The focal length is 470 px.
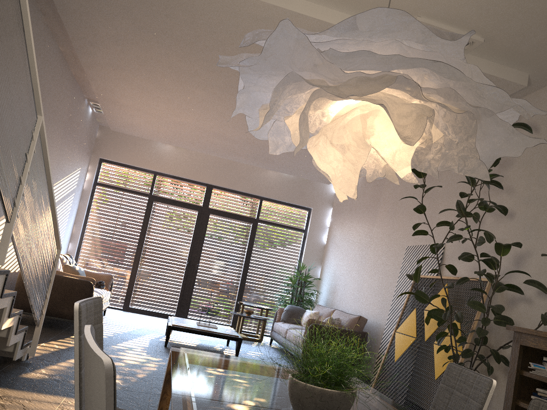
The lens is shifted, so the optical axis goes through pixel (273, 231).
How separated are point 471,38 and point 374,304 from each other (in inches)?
170

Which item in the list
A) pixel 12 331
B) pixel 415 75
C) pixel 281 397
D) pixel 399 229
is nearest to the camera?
pixel 415 75

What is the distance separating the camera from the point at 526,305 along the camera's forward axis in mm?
4285

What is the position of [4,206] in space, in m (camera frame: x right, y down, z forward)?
(-1.61, -0.14, 2.83)

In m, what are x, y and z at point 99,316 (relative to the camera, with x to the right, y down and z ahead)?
(-0.73, 0.36, 1.99)

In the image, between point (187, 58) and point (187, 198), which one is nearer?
point (187, 58)

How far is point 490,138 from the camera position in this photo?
166cm

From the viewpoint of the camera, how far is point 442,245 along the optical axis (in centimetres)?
451

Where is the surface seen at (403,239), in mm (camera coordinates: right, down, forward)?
(1887, 130, 6890)

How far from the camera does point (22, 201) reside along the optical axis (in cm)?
311

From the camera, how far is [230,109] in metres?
6.74

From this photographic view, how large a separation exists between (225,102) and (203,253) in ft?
13.8

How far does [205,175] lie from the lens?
9903mm

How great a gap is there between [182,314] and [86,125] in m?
4.09

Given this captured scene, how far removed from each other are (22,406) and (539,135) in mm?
4965

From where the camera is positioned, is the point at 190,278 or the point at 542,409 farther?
the point at 190,278

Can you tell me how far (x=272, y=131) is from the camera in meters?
1.93

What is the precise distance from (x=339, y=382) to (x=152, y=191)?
28.5ft

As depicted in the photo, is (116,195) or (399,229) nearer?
(399,229)

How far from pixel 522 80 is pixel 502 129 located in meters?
3.49

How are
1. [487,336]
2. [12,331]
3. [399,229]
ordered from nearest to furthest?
1. [12,331]
2. [487,336]
3. [399,229]

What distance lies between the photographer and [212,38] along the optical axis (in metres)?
4.78

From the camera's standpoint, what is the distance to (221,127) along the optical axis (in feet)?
25.1
